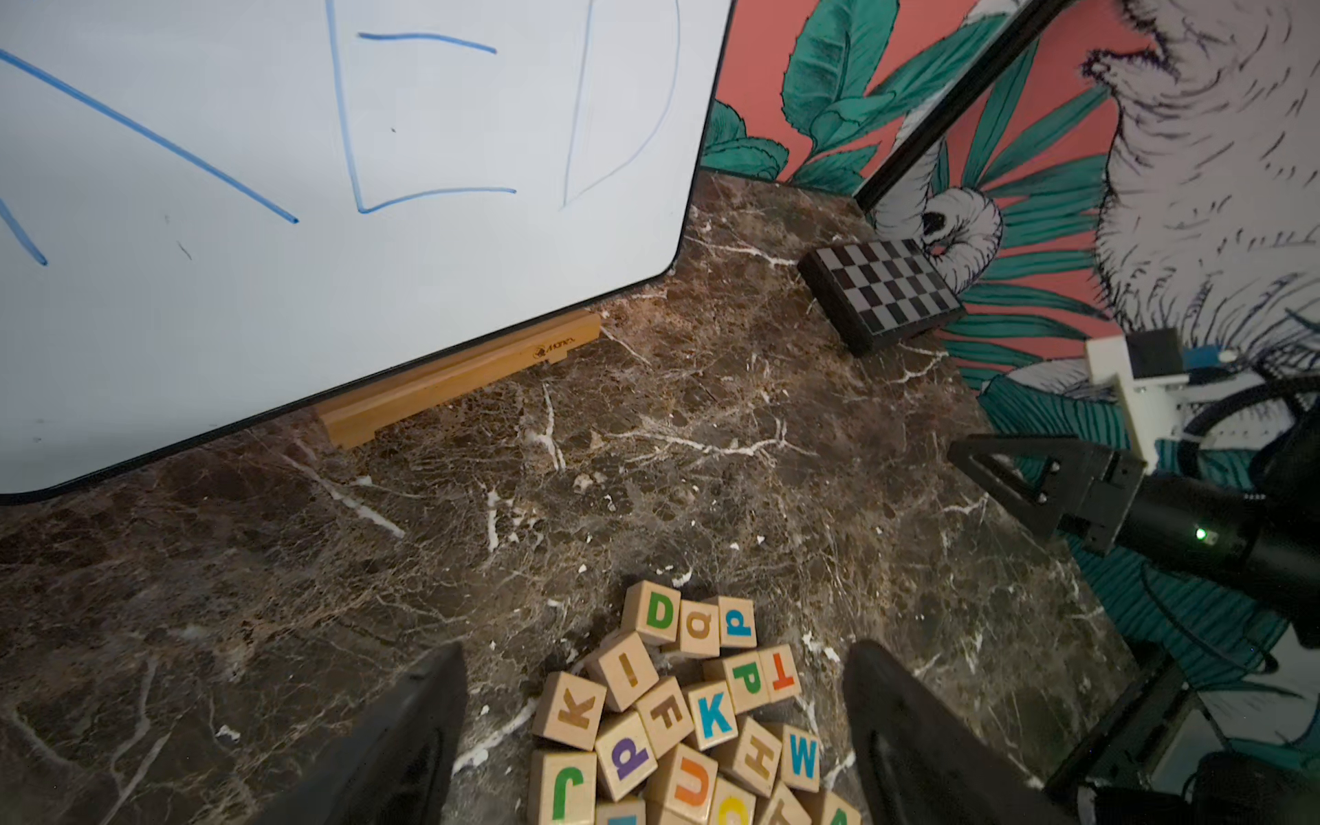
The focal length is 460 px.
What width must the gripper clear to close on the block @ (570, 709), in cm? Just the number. 4
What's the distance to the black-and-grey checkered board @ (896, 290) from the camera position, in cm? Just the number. 65
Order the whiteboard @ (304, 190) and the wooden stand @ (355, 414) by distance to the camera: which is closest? whiteboard
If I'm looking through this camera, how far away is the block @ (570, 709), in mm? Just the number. 256
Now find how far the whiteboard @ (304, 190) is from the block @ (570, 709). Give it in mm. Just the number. 272
